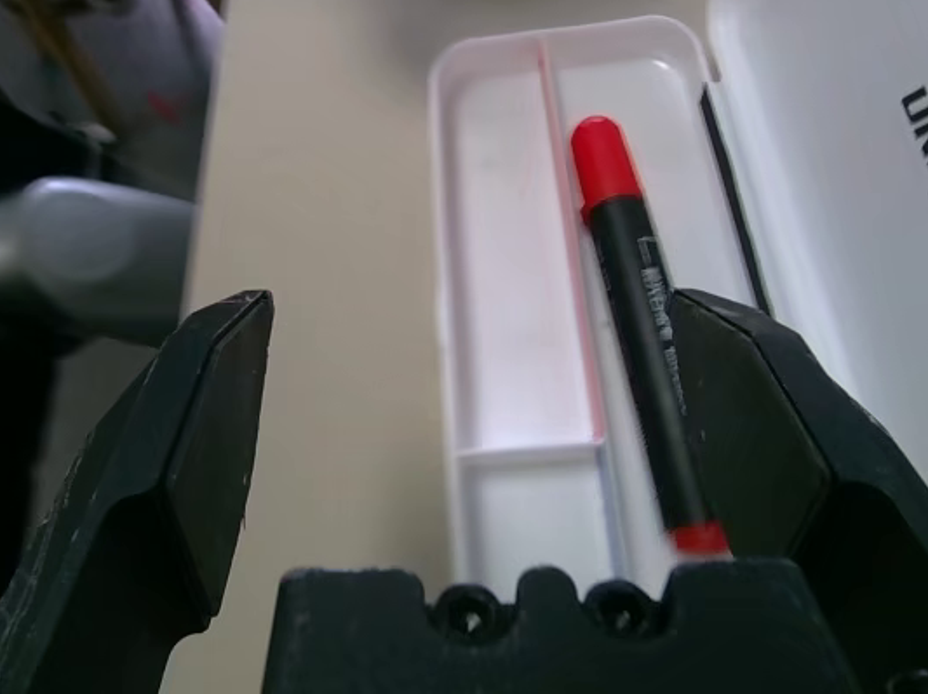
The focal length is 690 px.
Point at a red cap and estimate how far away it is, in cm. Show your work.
Pixel: (606, 173)
Endpoints: (579, 171), (629, 155)
Span in the image = √((629 - 579)² + (171 - 155)²) = 52 px
Actual span ≈ 1.5 cm
Distance = focal length × actual span / span in the image = 690 × 1.5 / 52 = 19.9 cm
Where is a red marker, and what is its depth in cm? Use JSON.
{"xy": [613, 211], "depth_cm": 18.9}
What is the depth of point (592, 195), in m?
0.20
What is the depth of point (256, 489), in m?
0.19
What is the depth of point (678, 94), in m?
0.22
